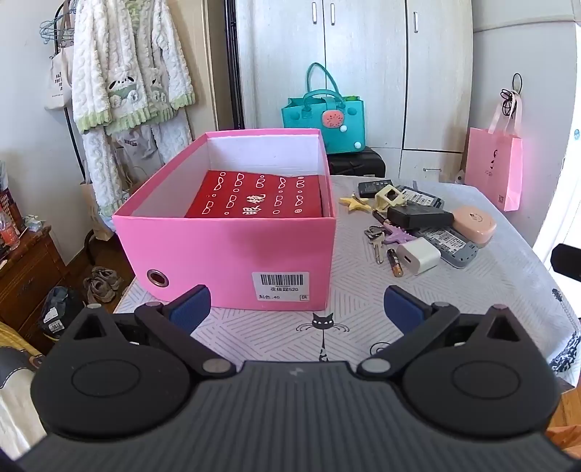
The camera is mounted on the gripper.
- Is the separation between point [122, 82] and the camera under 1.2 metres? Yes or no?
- Yes
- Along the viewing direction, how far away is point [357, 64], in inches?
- The camera sees point [357, 64] at a depth of 38.0 inches.
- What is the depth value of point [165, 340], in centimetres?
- Point [165, 340] sits 6.8 centimetres from the camera.
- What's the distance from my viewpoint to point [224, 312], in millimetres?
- Point [224, 312] is at a depth of 264 millimetres.
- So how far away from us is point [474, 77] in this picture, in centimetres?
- In this image, the depth of point [474, 77] is roughly 94.3 centimetres.
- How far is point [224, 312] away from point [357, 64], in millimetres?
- A straight line from point [224, 312] to point [357, 64] would be 1082 millimetres long.
